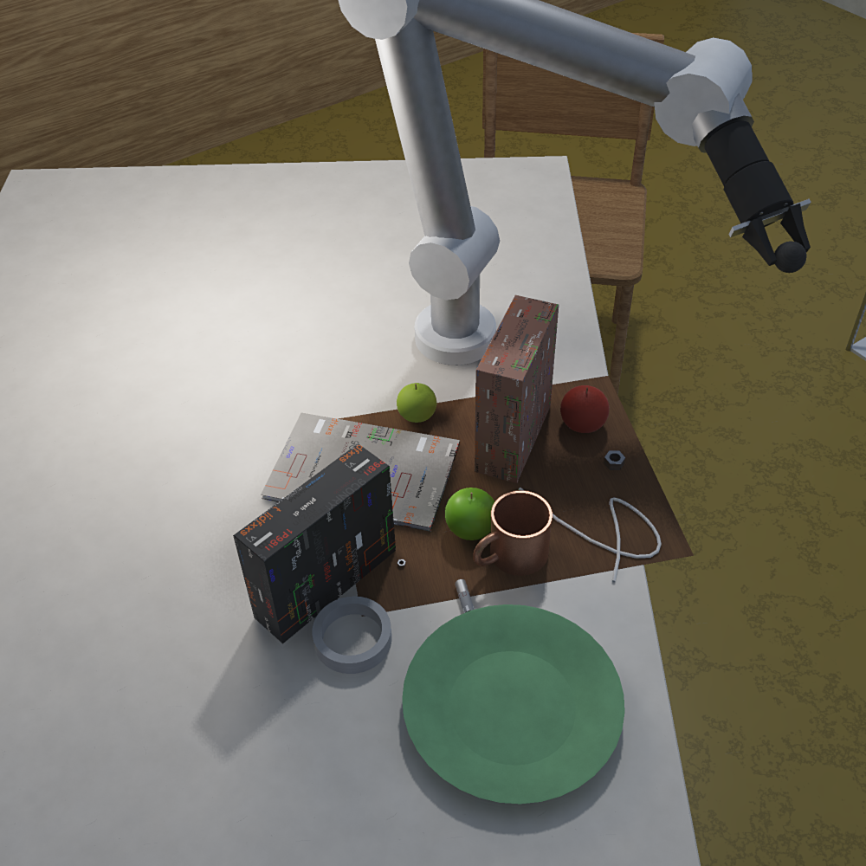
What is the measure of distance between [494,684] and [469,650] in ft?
0.17

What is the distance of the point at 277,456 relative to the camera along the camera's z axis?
5.030ft

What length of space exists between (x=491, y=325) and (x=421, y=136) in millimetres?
361

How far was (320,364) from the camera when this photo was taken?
5.485 feet

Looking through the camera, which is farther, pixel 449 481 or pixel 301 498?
pixel 449 481

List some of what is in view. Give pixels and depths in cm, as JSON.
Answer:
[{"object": "mug", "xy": [520, 521], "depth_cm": 141.3}, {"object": "book", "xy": [397, 448], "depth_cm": 152.7}]

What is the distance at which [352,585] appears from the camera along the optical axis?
53.79 inches

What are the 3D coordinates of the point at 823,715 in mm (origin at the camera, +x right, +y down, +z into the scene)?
(801, 580, 2140)

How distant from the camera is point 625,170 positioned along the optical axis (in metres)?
3.57

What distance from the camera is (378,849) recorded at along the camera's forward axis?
1127mm

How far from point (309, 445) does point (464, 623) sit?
0.39 metres

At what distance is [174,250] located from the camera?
1893 mm

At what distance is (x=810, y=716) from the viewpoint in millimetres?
2139

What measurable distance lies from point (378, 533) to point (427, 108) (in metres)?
0.57

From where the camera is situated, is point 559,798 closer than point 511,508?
Yes

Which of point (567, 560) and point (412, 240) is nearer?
point (567, 560)

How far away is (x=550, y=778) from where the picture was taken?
1166mm

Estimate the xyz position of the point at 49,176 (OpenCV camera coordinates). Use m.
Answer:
(-0.763, -0.511, 2.075)
